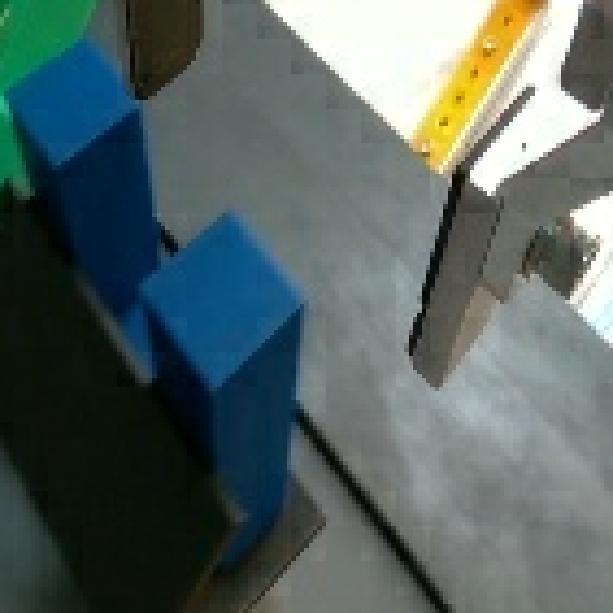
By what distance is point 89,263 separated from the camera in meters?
0.214

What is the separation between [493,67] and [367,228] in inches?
6.76

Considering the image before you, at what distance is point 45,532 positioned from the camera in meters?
0.199

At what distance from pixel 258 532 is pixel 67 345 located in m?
0.086

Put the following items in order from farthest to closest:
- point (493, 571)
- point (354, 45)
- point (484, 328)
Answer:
point (354, 45) → point (484, 328) → point (493, 571)

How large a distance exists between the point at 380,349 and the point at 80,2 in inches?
9.78

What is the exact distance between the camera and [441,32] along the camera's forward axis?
0.680 m

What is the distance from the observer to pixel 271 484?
0.738ft

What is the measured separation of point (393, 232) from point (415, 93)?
25.1cm

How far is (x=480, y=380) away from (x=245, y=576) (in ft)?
0.830

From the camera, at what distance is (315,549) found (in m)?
0.324

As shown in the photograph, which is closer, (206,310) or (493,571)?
(206,310)

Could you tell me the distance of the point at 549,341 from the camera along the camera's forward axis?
47.6cm

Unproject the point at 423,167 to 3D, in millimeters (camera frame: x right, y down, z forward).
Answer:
(89, -80, 537)

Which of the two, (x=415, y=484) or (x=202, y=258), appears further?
(x=415, y=484)

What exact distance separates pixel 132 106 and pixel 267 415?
77mm

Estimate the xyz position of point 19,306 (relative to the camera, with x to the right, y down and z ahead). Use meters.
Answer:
(-0.092, 0.000, 0.212)

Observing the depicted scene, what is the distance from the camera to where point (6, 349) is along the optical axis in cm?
21.3

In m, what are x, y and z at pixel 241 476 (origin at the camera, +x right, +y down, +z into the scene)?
(-0.019, 0.038, 0.200)

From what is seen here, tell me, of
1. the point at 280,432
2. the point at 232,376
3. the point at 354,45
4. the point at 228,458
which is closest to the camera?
the point at 232,376

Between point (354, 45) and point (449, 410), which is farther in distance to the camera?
point (354, 45)

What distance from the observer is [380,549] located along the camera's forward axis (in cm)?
38.3

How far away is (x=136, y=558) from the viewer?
0.187 m
